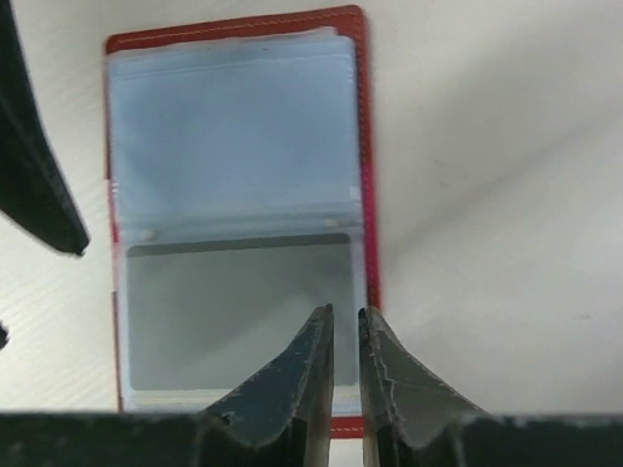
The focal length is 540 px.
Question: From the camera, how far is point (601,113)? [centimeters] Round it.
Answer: 19

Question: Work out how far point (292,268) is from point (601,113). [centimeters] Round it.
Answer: 12

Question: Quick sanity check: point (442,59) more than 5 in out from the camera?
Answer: Yes.

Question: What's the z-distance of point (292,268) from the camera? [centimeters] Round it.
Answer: 19

